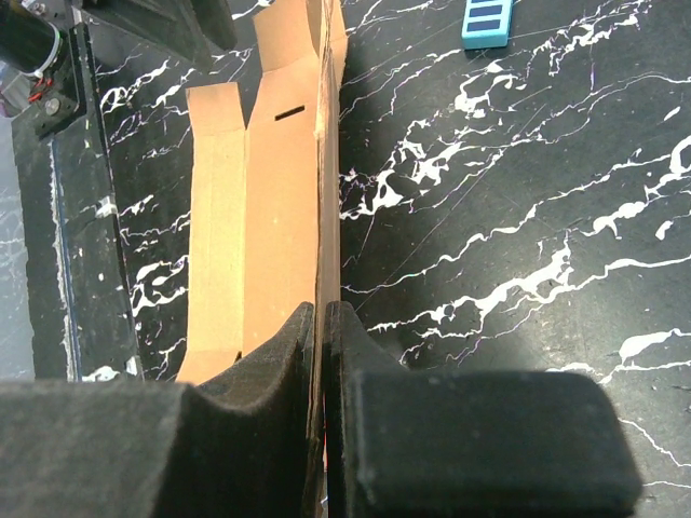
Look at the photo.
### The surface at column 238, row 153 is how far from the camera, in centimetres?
The camera is 34.1 cm from the surface at column 238, row 153.

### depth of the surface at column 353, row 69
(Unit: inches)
The depth is 12.9 in.

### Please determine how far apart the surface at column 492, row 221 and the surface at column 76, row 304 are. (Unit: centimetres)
37.6 cm

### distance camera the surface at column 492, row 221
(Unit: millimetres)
Somewhere near 267 mm.

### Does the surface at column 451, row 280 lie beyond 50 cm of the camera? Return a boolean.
False

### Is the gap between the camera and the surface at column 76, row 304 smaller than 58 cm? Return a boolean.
True

